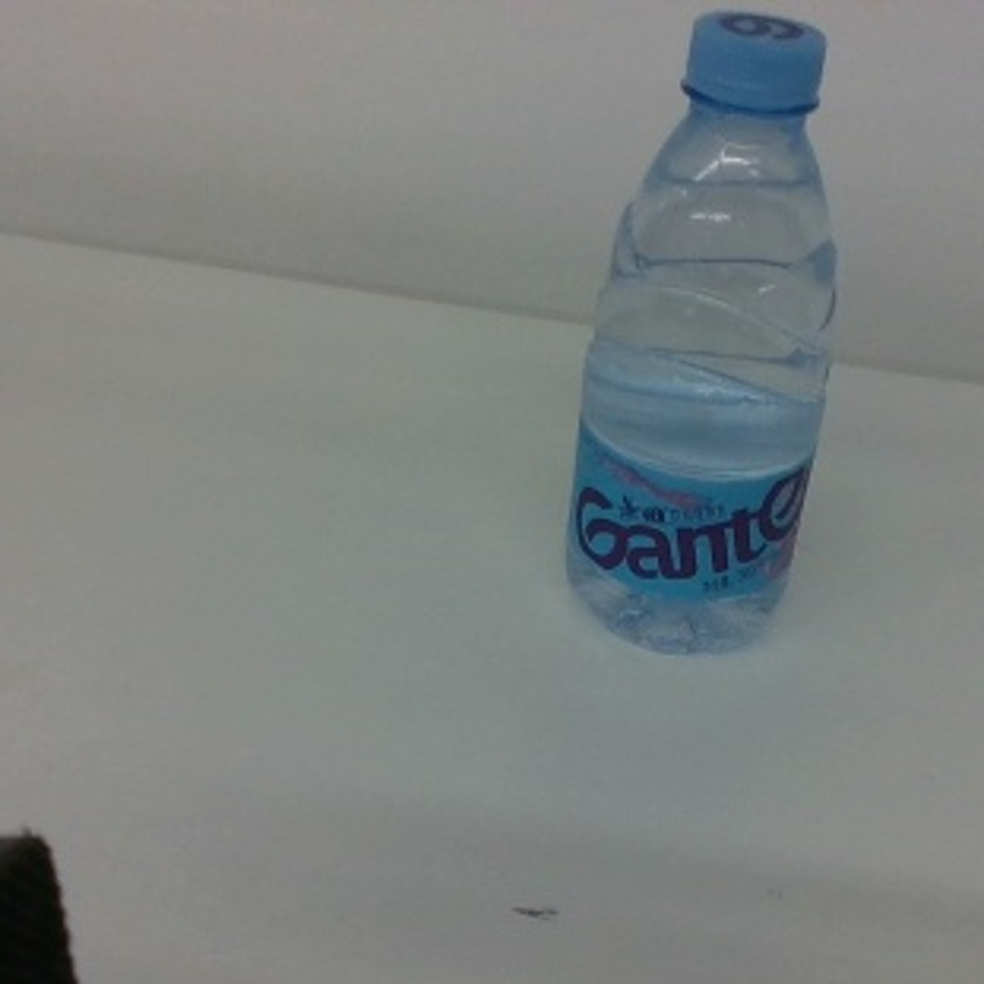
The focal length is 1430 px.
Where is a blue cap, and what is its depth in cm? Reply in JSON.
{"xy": [754, 52], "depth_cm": 30.3}
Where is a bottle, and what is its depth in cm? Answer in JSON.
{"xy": [707, 365], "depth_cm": 34.2}
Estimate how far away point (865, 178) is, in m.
0.580
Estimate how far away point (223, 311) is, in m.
0.556
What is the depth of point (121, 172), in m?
0.617
